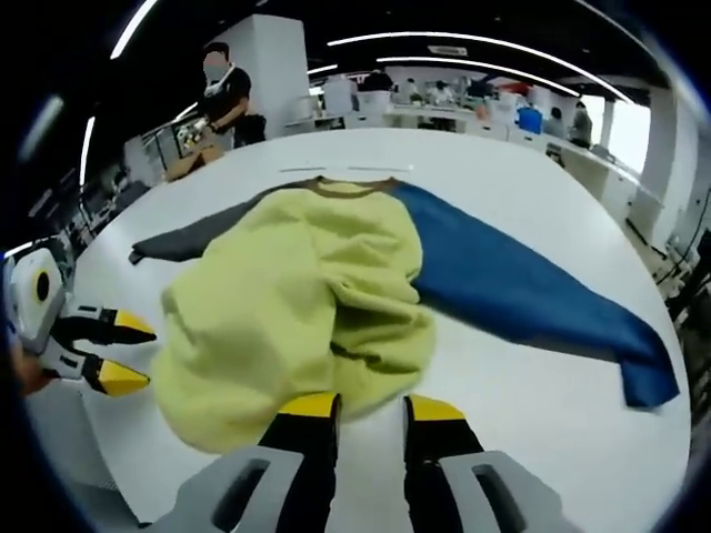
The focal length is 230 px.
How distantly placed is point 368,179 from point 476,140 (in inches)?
22.00

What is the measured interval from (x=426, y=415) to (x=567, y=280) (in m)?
0.179

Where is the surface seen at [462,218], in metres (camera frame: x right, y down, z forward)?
(0.106, -0.074, 0.238)

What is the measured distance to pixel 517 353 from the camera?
0.115 metres

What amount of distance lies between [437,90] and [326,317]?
17.896 ft

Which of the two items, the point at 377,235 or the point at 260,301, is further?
the point at 377,235

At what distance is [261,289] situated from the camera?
114 millimetres

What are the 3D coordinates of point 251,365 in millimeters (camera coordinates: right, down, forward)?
(-57, 40, 102)

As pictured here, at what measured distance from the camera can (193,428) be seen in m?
0.092

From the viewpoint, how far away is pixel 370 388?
0.374 ft

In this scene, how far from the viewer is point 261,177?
1.491 feet

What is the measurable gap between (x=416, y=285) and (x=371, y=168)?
1.050 feet

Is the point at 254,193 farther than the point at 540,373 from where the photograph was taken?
Yes

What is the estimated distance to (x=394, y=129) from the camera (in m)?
0.771

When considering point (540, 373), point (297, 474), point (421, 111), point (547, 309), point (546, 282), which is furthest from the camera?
point (421, 111)

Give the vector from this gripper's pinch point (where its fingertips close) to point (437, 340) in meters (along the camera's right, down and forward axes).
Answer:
(0.031, -0.022, 0.006)

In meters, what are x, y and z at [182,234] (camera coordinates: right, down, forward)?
(-0.305, -0.084, 0.295)

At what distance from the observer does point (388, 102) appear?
182.1 centimetres

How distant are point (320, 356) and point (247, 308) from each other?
4.4cm

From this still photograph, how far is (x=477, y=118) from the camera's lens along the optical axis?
5.031 ft

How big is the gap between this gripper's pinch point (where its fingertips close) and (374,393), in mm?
17

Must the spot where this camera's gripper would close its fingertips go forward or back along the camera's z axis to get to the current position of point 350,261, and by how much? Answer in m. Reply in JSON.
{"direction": "forward", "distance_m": 0.027}

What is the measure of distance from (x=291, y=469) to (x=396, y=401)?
0.072m

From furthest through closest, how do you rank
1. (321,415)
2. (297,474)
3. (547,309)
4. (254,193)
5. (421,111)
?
(421,111) → (254,193) → (547,309) → (321,415) → (297,474)

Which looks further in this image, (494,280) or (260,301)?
(494,280)

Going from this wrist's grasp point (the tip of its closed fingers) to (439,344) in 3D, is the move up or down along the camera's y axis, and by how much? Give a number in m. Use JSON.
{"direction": "up", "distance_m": 0.020}

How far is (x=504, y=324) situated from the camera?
0.453 feet
